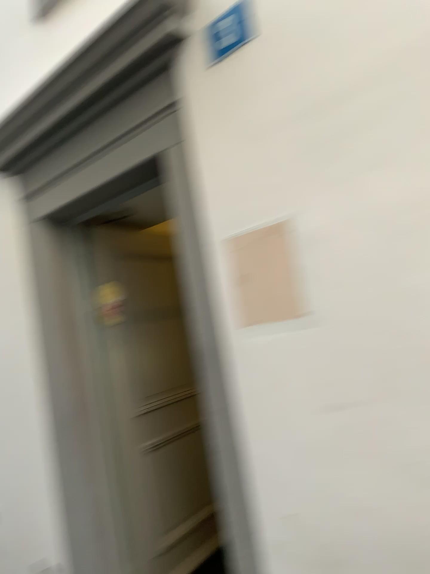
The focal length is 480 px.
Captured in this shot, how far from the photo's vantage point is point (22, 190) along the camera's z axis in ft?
8.99

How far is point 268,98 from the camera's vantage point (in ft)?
5.29

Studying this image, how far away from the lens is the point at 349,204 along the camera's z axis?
1.44m

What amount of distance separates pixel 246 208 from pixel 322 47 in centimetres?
56

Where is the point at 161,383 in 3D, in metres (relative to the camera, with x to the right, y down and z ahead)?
(-0.36, 0.71, 3.30)

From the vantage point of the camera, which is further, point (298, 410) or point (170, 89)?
point (170, 89)

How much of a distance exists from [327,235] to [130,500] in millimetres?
2163

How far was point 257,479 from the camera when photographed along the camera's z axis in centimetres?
171

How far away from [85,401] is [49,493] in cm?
51

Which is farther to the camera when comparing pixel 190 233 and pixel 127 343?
pixel 127 343

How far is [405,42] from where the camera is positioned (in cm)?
131

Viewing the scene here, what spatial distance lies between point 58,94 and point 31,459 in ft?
6.47

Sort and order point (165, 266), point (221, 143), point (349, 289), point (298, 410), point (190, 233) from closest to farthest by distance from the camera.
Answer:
1. point (349, 289)
2. point (298, 410)
3. point (221, 143)
4. point (190, 233)
5. point (165, 266)

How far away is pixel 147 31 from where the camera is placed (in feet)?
6.22

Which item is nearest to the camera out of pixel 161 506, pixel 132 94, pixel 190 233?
pixel 190 233

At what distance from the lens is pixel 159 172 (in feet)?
6.87

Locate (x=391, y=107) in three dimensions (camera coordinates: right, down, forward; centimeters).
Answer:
(50, -49, 134)

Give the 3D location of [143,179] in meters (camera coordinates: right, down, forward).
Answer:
(-0.33, -0.47, 2.24)

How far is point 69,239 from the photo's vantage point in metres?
2.89

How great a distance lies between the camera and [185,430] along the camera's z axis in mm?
3459

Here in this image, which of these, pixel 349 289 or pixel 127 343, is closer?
pixel 349 289

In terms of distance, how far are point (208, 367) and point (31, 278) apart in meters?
1.36

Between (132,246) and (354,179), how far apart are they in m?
2.13
